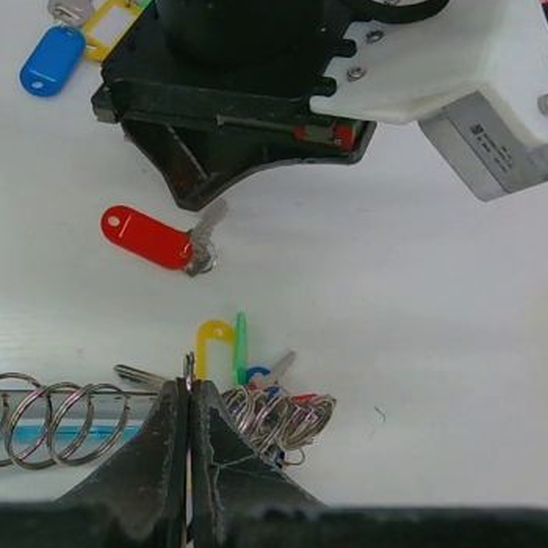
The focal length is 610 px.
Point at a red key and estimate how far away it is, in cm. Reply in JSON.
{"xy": [133, 230], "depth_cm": 30.2}
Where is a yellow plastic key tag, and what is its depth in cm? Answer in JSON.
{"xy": [113, 19], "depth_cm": 33.9}
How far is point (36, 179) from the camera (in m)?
0.30
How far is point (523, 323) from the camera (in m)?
0.38
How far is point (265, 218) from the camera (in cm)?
33.8
